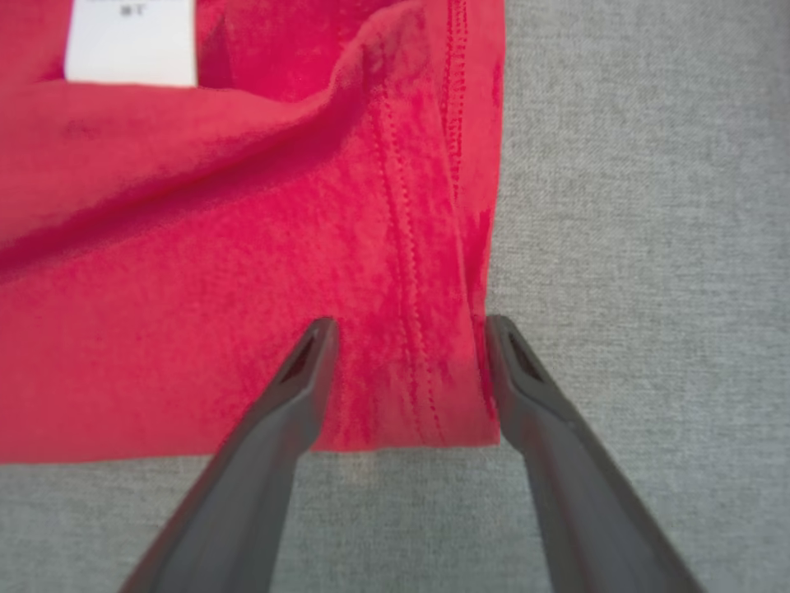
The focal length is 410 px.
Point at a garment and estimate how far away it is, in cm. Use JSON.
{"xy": [126, 227], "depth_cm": 10.8}
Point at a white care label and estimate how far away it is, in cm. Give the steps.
Pixel: (129, 44)
Edges: (67, 43), (194, 43)
Size in pixels = 194 - 67 = 127 px
Physical size ≈ 2.8 cm
Distance = focal length · physical size / size in pixels = 410 · 2.8 / 127 = 9.0 cm
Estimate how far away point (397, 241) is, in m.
0.108
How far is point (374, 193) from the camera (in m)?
0.109
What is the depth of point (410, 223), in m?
0.107
